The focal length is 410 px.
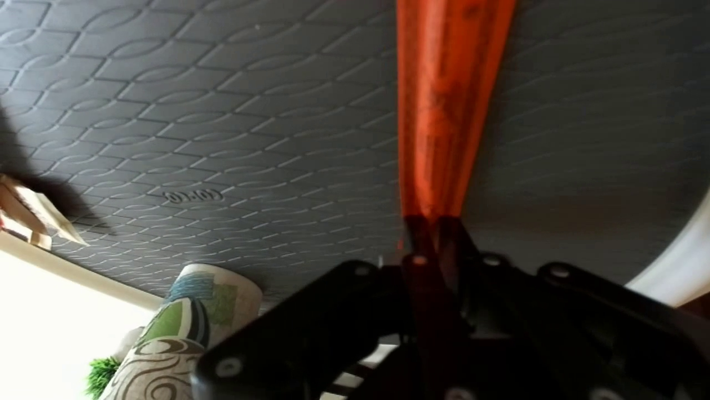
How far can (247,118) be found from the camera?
152 millimetres

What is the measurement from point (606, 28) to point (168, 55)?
0.130 meters

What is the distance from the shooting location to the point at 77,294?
0.378 meters

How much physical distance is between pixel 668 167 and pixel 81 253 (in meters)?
0.366

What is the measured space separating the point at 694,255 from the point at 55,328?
0.629 meters

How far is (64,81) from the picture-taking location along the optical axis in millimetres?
159

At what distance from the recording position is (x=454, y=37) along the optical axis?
10.4cm

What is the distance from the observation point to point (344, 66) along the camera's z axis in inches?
4.89

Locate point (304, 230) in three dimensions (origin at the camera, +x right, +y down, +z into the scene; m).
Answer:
(-0.027, 0.015, 0.209)

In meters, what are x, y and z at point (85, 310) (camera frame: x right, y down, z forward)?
(-0.281, 0.112, 0.421)

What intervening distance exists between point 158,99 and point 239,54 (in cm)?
4.7

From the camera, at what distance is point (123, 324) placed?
0.439 meters

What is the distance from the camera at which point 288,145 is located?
15.9 centimetres

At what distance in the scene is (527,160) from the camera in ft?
0.454

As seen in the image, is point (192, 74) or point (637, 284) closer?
point (192, 74)

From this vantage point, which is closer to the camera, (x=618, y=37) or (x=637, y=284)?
(x=618, y=37)

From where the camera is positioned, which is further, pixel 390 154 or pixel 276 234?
pixel 276 234
